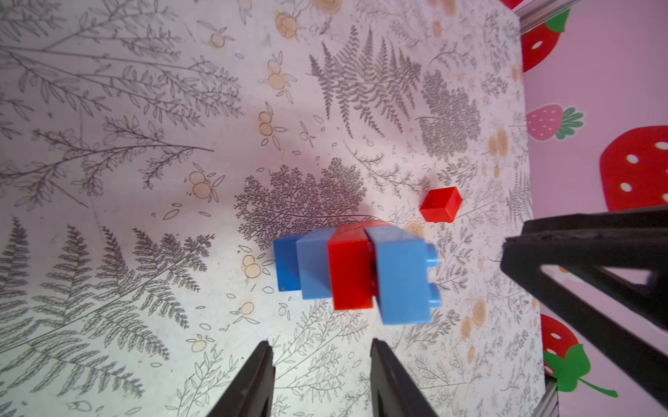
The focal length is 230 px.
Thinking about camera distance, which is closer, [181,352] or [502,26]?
[181,352]

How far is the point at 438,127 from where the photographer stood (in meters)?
0.29

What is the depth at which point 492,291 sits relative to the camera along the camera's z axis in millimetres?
364

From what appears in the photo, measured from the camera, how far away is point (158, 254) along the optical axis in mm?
135

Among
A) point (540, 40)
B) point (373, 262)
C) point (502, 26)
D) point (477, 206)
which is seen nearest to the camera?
point (373, 262)

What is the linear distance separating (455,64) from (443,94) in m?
0.06

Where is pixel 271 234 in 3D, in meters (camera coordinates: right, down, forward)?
(-0.040, 0.012, 0.172)

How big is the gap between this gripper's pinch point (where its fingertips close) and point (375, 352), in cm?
2.1

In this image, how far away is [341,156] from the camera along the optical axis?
208mm

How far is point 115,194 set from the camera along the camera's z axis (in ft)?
0.41

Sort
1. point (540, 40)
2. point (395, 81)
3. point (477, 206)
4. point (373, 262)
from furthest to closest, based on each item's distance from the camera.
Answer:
point (540, 40) → point (477, 206) → point (395, 81) → point (373, 262)

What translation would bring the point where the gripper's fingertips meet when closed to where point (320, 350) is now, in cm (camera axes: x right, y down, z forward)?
(-0.4, 5.3, 9.8)

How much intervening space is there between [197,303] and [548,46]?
0.72 meters

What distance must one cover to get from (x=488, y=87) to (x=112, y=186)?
1.573 ft

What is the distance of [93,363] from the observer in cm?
11.9

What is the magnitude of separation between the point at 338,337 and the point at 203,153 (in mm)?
172

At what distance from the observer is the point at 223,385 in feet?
0.50

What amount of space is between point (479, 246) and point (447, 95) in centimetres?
20.5

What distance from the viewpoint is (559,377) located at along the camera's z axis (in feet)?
1.68

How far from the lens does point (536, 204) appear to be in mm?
503

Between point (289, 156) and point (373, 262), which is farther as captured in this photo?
point (289, 156)

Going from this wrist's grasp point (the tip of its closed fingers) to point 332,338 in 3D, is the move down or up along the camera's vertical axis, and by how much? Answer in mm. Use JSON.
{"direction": "down", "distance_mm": 48}

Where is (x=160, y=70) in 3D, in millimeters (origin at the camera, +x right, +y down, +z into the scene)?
(-97, -81, 137)

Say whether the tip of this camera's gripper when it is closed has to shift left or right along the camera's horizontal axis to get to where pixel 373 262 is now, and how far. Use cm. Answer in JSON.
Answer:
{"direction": "right", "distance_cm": 2.1}

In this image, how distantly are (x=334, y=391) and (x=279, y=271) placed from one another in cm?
12.5

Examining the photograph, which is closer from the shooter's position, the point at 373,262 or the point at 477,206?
the point at 373,262

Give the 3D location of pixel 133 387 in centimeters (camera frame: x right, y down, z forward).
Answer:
(-10.5, 8.8, 12.8)
